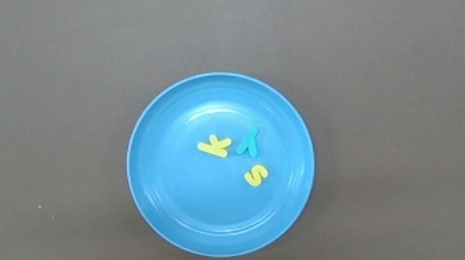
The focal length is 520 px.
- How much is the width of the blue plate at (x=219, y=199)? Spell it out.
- One hundred ninety-six millimetres.
